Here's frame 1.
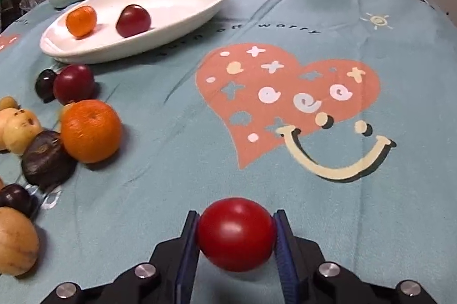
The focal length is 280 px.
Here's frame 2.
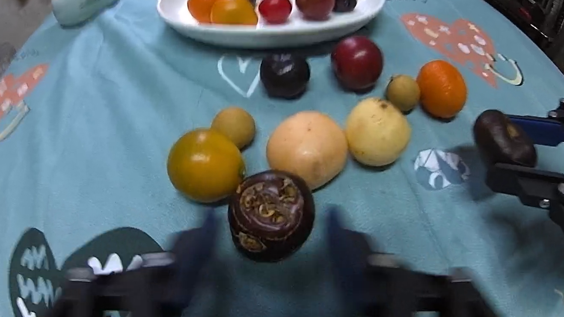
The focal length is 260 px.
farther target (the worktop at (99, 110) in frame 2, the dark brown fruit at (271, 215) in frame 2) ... The worktop
